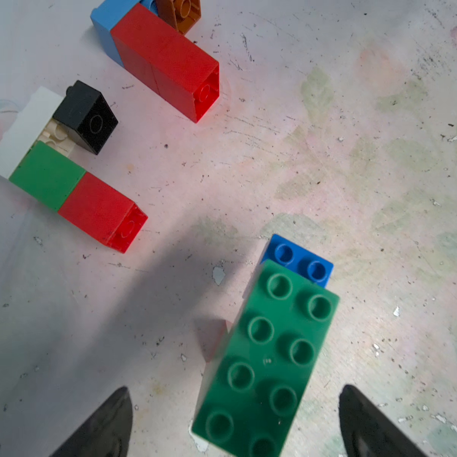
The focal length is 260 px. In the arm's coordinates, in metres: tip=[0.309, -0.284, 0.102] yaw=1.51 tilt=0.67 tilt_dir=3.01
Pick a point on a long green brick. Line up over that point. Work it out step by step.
Long green brick: at (262, 365)
Where the gripper would land: (235, 389)
Offset right in the image ≈ 0.008 m
Offset up in the image ≈ 0.010 m
Image right, in the arm's axes = (cos(yaw), sin(yaw)) = (cos(1.51), sin(1.51)) = (0.061, 0.998)
Image up, in the arm's axes = (-sin(yaw), cos(yaw)) = (-0.998, 0.061)
Move = offset right · image right + offset up · image up = 0.008 · (0.061, 0.998) + 0.010 · (-0.998, 0.061) = (-0.009, 0.009) m
New position = tip + move = (0.309, -0.284) + (-0.009, 0.009) = (0.300, -0.275) m
Distance to move = √((-0.009)² + 0.009²) = 0.013 m
Lined up already (within 0.02 m)? 0.013 < 0.02, so yes
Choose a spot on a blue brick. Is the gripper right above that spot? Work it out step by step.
Blue brick: at (282, 251)
Where the gripper would land: (235, 389)
Offset right in the image ≈ 0.020 m
Offset up in the image ≈ 0.049 m
Image right, in the arm's axes = (cos(yaw), sin(yaw)) = (cos(1.51), sin(1.51)) = (0.061, 0.998)
Image up, in the arm's axes = (-sin(yaw), cos(yaw)) = (-0.998, 0.061)
Move = offset right · image right + offset up · image up = 0.020 · (0.061, 0.998) + 0.049 · (-0.998, 0.061) = (-0.048, 0.023) m
New position = tip + move = (0.309, -0.284) + (-0.048, 0.023) = (0.261, -0.261) m
Distance to move = √((-0.048)² + 0.023²) = 0.053 m
Lined up (within 0.02 m)? 0.053 ≥ 0.02, so no
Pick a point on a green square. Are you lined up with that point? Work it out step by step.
Green square: at (46, 175)
Where the gripper would land: (235, 389)
Offset right in the image ≈ -0.115 m
Offset up in the image ≈ 0.103 m
Image right, in the arm's axes = (cos(yaw), sin(yaw)) = (cos(1.51), sin(1.51)) = (0.061, 0.998)
Image up, in the arm's axes = (-sin(yaw), cos(yaw)) = (-0.998, 0.061)
Move = offset right · image right + offset up · image up = -0.115 · (0.061, 0.998) + 0.103 · (-0.998, 0.061) = (-0.110, -0.108) m
New position = tip + move = (0.309, -0.284) + (-0.110, -0.108) = (0.199, -0.392) m
Distance to move = √((-0.110)² + (-0.108)²) = 0.154 m
Lined up (within 0.02 m)? 0.154 ≥ 0.02, so no
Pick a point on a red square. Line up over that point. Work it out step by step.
Red square: at (97, 208)
Where the gripper would land: (235, 389)
Offset right in the image ≈ -0.083 m
Offset up in the image ≈ 0.083 m
Image right, in the arm's axes = (cos(yaw), sin(yaw)) = (cos(1.51), sin(1.51)) = (0.061, 0.998)
Image up, in the arm's axes = (-sin(yaw), cos(yaw)) = (-0.998, 0.061)
Move = offset right · image right + offset up · image up = -0.083 · (0.061, 0.998) + 0.083 · (-0.998, 0.061) = (-0.088, -0.078) m
New position = tip + move = (0.309, -0.284) + (-0.088, -0.078) = (0.221, -0.362) m
Distance to move = √((-0.088)² + (-0.078)²) = 0.118 m
Lined up already (within 0.02 m)? 0.118 ≥ 0.02, so no
